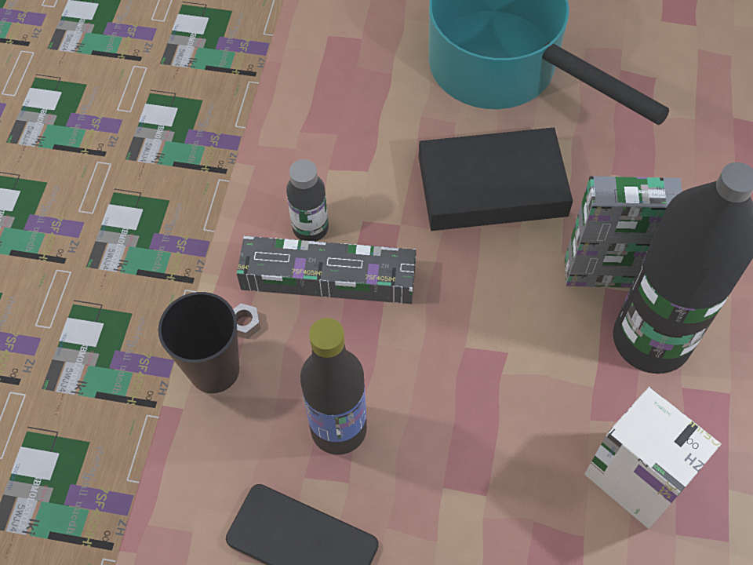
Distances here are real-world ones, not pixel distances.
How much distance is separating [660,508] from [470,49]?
2.110ft

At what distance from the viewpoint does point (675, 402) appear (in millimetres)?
1066

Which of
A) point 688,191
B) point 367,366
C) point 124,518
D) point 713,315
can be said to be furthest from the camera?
point 124,518

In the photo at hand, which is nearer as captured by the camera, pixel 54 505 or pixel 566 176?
pixel 566 176

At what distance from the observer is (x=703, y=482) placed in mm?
1024

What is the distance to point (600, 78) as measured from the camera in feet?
3.739

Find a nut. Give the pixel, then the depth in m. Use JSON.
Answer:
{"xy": [250, 327], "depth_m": 1.095}

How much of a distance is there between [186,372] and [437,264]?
1.037ft

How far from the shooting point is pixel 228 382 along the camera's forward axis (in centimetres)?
106.5

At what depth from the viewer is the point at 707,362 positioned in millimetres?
1088

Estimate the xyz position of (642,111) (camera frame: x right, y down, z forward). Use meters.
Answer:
(0.296, -0.190, 1.109)

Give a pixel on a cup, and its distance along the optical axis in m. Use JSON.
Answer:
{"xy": [202, 337], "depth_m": 1.077}

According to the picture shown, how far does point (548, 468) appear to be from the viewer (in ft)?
3.388

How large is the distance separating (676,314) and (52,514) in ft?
3.960

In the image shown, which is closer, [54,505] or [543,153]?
[543,153]

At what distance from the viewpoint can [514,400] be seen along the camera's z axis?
3.507ft

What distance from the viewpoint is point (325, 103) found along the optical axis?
1.264m

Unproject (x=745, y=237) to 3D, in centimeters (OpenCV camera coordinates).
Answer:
(32.0, -3.9, 86.5)

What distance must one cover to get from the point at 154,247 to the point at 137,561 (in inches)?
42.22
